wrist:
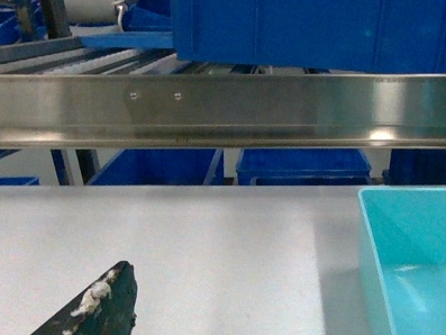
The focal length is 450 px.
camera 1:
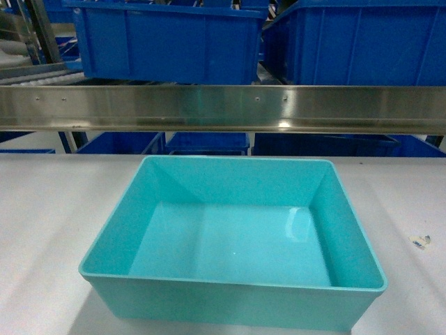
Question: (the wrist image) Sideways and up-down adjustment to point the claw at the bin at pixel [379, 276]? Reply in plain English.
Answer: 6.6 centimetres right and 18.0 centimetres down to line up with the bin at pixel [379, 276].

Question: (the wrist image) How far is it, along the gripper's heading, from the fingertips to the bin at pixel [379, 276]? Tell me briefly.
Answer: About 18.9 centimetres.

